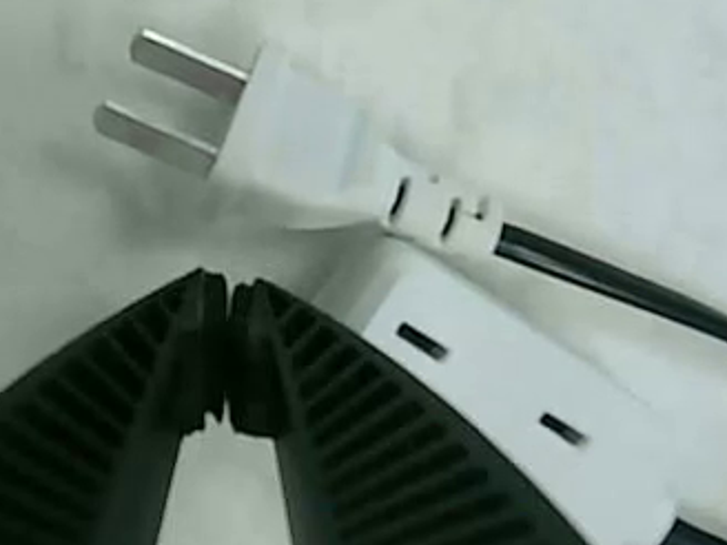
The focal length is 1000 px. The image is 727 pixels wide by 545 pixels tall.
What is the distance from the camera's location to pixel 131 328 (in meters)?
0.121

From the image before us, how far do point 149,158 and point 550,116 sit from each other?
58 mm

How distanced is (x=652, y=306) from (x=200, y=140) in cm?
6.9

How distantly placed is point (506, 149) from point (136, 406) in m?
0.068

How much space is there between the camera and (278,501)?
0.150m

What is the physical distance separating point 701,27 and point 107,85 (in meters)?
0.086

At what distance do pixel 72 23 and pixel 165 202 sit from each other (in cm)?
2.9

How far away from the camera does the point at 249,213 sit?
134 millimetres

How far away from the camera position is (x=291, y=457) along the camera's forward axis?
10.5cm

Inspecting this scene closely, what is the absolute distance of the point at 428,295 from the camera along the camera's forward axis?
0.131 meters

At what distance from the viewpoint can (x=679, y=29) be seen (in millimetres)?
146

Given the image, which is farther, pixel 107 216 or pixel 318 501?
pixel 107 216

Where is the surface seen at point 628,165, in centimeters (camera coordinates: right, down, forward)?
(3.8, -1.6, 14.8)

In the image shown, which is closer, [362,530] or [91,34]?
[362,530]

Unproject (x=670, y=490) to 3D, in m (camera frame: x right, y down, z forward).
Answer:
(0.041, 0.029, 0.143)

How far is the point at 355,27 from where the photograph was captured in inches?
5.52

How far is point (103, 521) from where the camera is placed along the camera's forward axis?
90mm

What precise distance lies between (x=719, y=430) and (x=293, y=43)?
86 millimetres

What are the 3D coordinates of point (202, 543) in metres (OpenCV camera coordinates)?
(-0.024, 0.040, 0.151)

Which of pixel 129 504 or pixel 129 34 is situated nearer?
pixel 129 504

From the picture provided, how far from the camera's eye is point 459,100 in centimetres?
14.4
